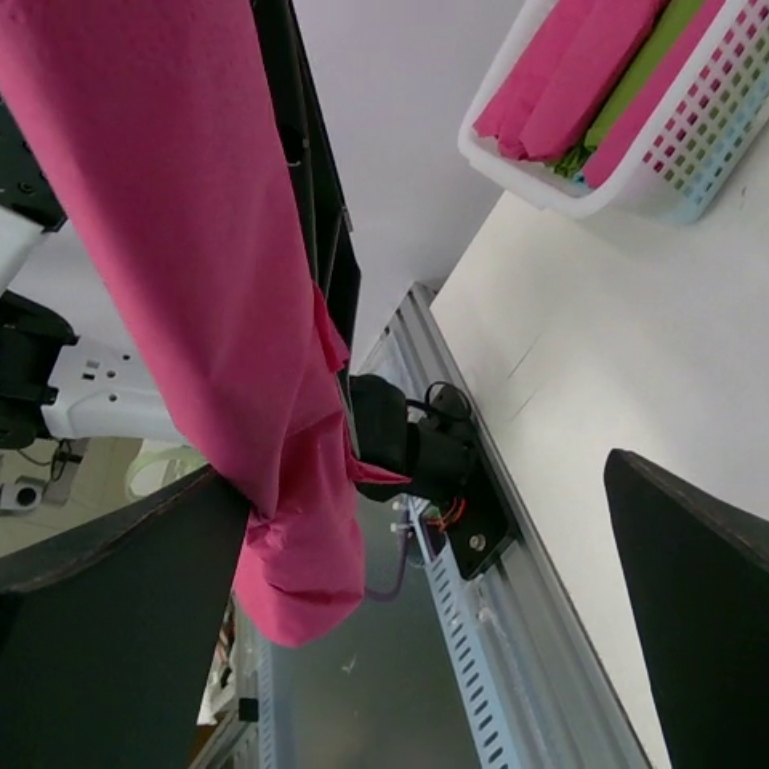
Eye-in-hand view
Question: How much more must the gripper move forward for its fingers to be level with the basket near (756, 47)? Round it.
Answer: approximately 30 centimetres

Question: The basket — left of the gripper or not? True or false?
Answer: false

